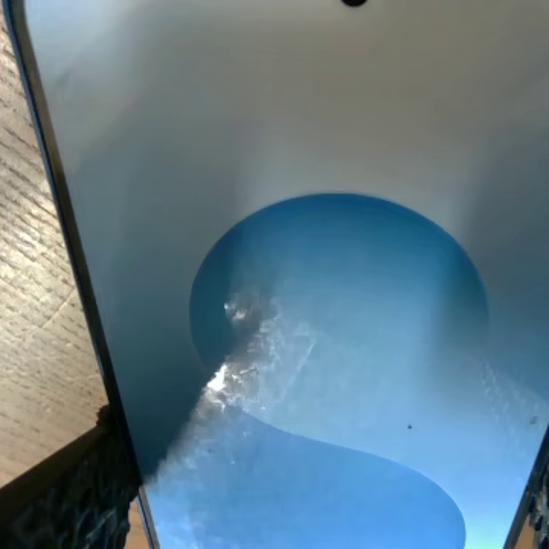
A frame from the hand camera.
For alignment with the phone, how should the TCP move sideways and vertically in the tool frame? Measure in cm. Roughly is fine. Right: 0 centimetres, then up: 6 centimetres
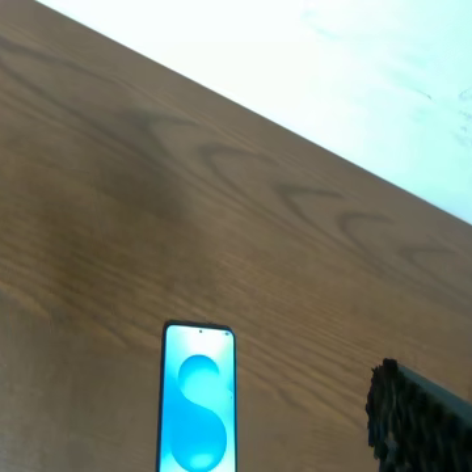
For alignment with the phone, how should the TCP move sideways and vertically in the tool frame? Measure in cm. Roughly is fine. Right: 2 centimetres, then down: 25 centimetres
